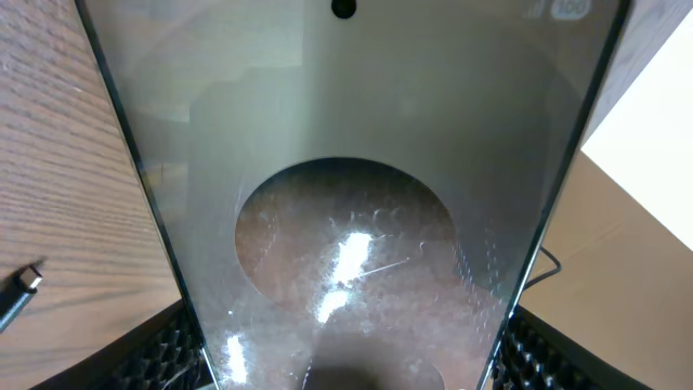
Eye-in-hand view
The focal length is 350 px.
The range from the camera to the spot at pixel (34, 52) is 8.8 centimetres.
Between the spot at pixel (59, 93) and the spot at pixel (85, 301), the one more in the foreground is the spot at pixel (59, 93).
The spot at pixel (410, 346) and the spot at pixel (85, 301) are 19.8 centimetres apart.
Given the spot at pixel (410, 346) and the spot at pixel (530, 309), the farther one from the lens is the spot at pixel (530, 309).
In the comparison between the spot at pixel (290, 170) and the spot at pixel (15, 99), the closer to the camera is the spot at pixel (290, 170).
